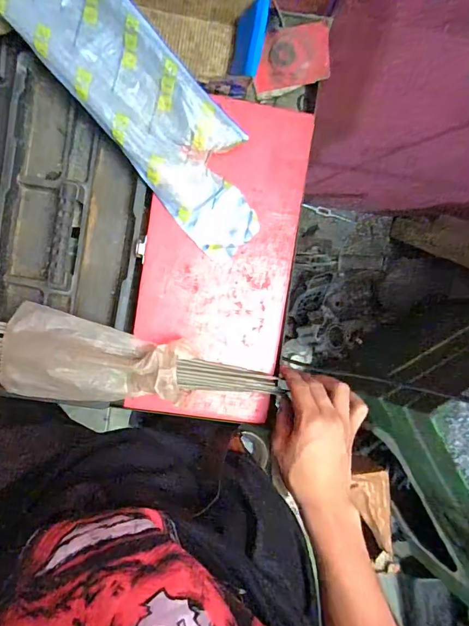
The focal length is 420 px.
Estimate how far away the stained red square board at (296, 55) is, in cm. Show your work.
Edge pixels: (325, 21), (257, 98)
Actual size ≈ 12.4 cm
Size in pixels = √((325 − 257)² + (98 − 21)²) = 103 px
Distance from the camera = focal length × actual size ÷ size in pixels = 420 × 12.4 ÷ 103 = 50.6 cm
